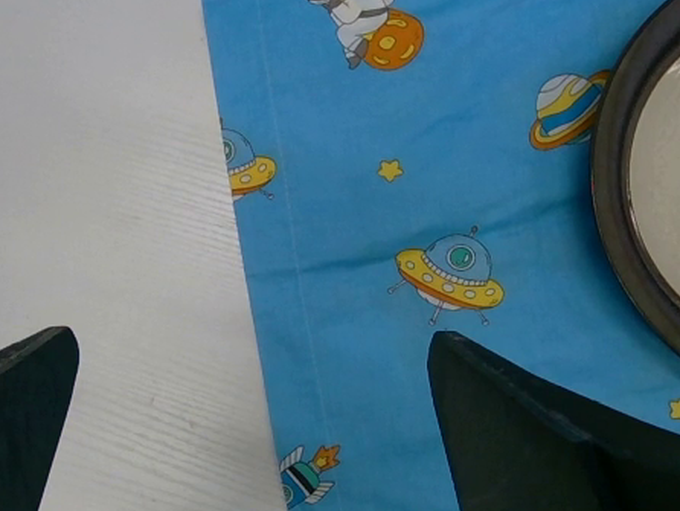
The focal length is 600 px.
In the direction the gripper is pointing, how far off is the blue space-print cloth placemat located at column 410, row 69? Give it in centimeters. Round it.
20 centimeters
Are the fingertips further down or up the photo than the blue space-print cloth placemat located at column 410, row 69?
Down
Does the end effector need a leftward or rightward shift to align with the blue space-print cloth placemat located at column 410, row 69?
Right
